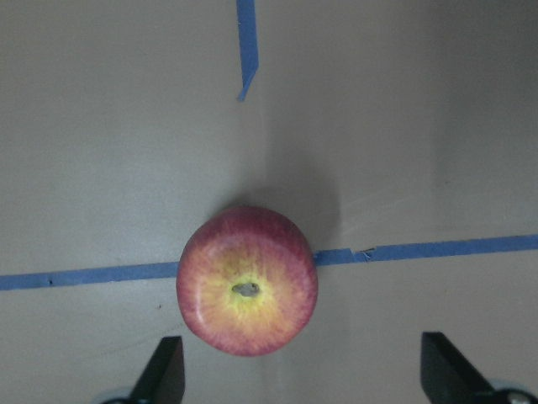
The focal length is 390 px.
The sideways correction needed to align the end effector with the apple seen at x=248, y=281 is two centimetres to the left.
